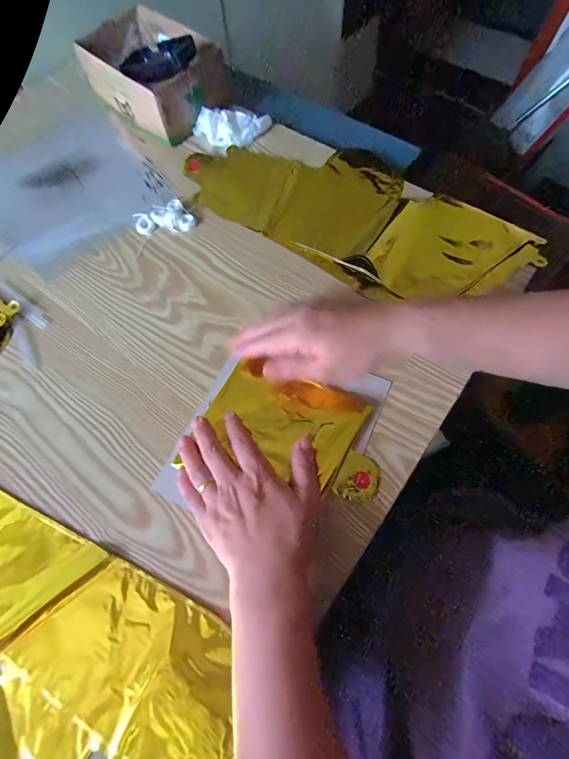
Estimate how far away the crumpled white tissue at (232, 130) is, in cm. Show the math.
Endpoints: (193, 127), (271, 128)
Real span ≈ 11.1 cm
Span in pixels = √((271 − 193)² + (128 − 127)²) = 78 px
Focal length ≈ 340 px
Depth = focal length × real span / span in pixels = 340 × 11.1 / 78 = 48.4 cm
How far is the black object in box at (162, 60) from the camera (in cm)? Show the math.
Endpoints: (121, 72), (196, 47)
Real span ≈ 10.7 cm
Span in pixels = √((196 − 121)² + (72 − 47)²) = 79 px
Depth = focal length × real span / span in pixels = 340 × 10.7 / 79 = 46.1 cm
